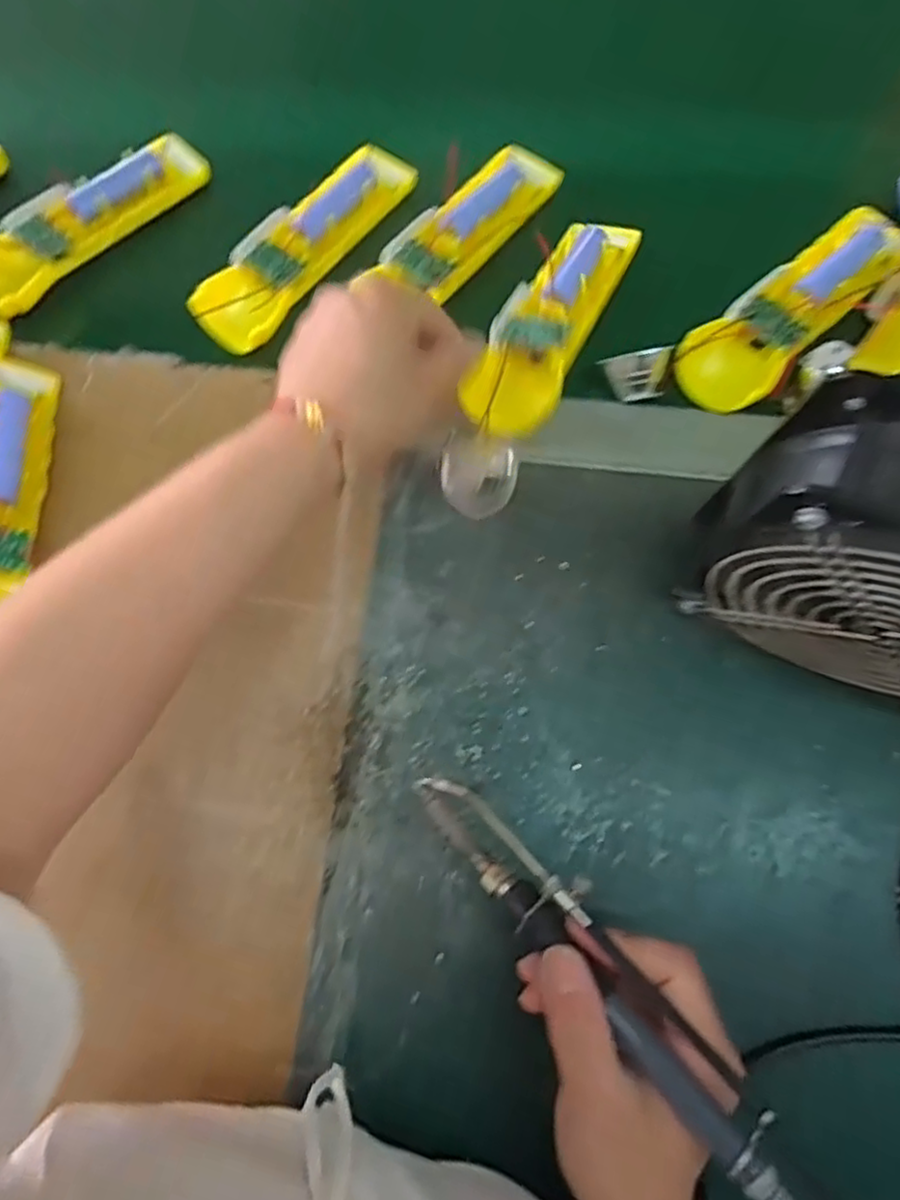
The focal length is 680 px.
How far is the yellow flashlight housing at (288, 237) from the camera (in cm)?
42.0
